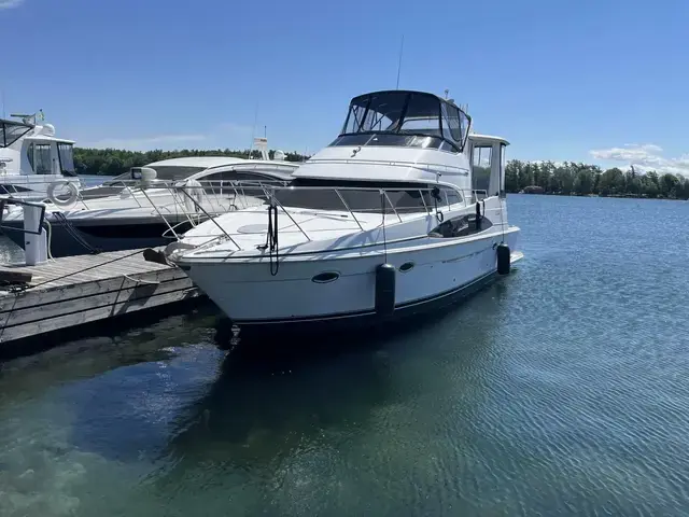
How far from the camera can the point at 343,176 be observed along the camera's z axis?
10609mm

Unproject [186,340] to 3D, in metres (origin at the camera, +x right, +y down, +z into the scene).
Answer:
(-2.67, 1.39, 9.51)

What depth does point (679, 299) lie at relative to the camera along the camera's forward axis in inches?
547

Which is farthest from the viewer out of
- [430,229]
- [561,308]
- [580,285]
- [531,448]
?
[580,285]

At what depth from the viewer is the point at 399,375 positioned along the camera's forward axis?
27.1 feet

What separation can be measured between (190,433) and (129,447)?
26.0 inches

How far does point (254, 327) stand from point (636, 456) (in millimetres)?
5136

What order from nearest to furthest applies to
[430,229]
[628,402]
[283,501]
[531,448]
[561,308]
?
[283,501] → [531,448] → [628,402] → [430,229] → [561,308]

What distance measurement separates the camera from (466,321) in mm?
11367

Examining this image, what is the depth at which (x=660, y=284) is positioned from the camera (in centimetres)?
1573

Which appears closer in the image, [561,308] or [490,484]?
[490,484]

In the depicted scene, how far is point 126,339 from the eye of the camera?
934cm

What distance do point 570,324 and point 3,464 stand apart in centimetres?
988

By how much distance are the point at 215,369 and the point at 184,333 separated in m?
1.96

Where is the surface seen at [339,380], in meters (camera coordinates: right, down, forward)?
(-0.07, 1.72, 7.91)

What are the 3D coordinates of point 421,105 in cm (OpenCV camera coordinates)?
(171, -341, 1251)

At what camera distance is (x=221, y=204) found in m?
15.6

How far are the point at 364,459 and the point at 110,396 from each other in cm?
344

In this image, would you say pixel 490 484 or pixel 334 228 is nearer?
pixel 490 484

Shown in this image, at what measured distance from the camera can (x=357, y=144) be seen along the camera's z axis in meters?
12.1

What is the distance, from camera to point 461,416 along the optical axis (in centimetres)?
701

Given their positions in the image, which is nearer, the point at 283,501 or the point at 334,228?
the point at 283,501

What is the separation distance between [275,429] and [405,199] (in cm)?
520
